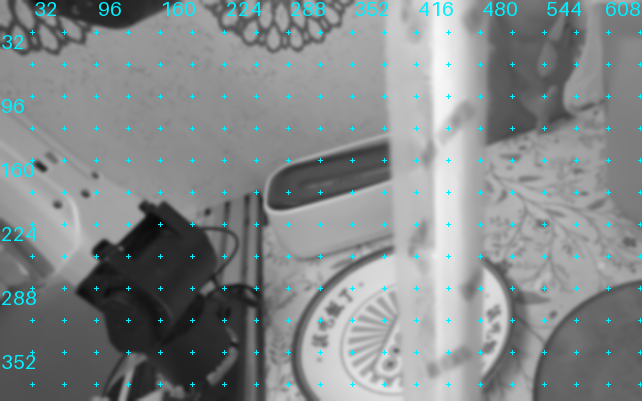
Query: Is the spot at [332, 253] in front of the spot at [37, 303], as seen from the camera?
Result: yes
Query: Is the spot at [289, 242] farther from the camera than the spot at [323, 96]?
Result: no
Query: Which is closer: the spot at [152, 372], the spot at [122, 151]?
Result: the spot at [152, 372]
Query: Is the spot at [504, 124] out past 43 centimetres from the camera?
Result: yes
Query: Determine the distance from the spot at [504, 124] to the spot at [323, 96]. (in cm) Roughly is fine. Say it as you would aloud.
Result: twenty-seven centimetres
